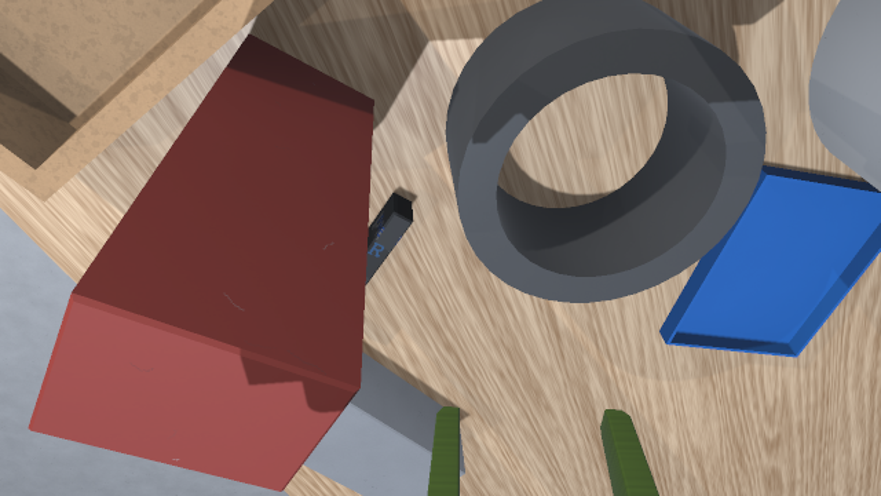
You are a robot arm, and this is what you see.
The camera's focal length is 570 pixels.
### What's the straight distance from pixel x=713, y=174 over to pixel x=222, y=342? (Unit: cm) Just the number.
17.0

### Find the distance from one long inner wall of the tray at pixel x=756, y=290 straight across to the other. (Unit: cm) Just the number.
7.4

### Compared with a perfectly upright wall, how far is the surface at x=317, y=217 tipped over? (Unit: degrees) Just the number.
0

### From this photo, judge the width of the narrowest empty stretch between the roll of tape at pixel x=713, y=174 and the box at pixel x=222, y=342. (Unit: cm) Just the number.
2.8

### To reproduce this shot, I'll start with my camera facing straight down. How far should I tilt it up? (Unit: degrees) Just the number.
36

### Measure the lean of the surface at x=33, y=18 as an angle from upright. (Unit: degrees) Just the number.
90

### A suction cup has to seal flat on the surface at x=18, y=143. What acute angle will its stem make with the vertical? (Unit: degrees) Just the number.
90

